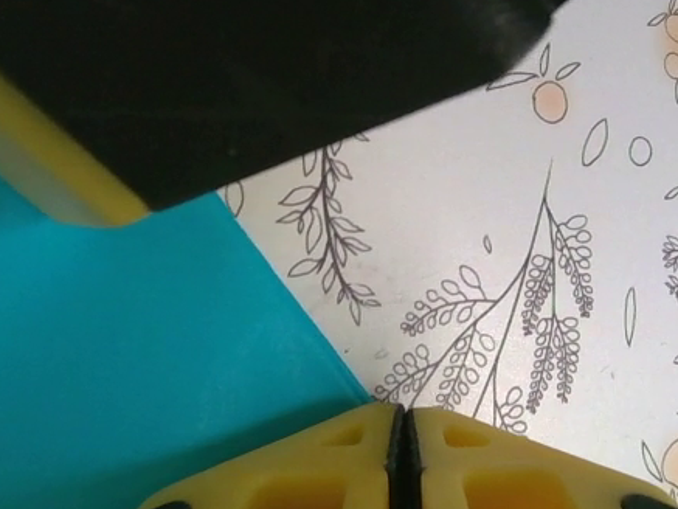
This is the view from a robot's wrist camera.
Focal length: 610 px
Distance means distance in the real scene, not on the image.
Q1. How far does the spot at 520,236 sit from the spot at 514,368?
A1. Around 2.3 centimetres

Q2. Camera distance of the spot at 0,250?
A2. Around 8.5 centimetres

Q3. i need the depth for the spot at 514,368
A3. Around 10.4 centimetres

Q4. Distance, the spot at 115,398 to the spot at 33,413?
A4. Around 1.0 centimetres

Q5. i need the depth for the spot at 33,413
A5. Around 8.5 centimetres

